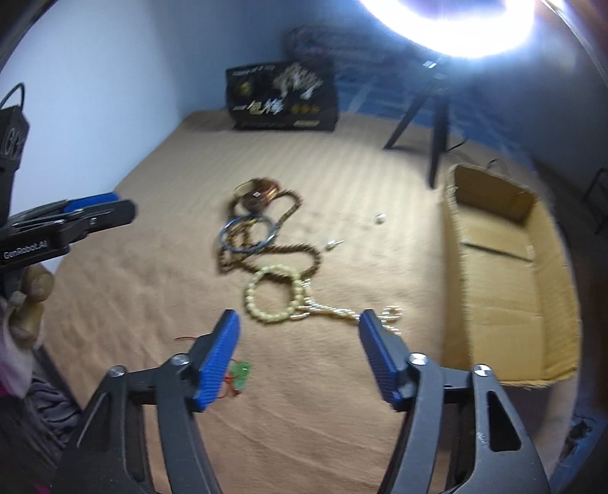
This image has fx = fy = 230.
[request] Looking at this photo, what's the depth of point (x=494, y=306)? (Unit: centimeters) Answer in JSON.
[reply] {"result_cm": 18.4}
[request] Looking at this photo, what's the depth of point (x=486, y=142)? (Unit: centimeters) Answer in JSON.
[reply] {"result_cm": 40.8}
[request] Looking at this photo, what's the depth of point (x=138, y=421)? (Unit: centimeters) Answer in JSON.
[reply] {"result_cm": 5.0}
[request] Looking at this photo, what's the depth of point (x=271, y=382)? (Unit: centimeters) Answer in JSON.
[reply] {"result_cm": 18.6}
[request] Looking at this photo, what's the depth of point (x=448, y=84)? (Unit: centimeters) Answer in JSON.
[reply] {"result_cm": 22.1}
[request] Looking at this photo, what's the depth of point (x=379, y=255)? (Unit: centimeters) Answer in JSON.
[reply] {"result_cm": 24.8}
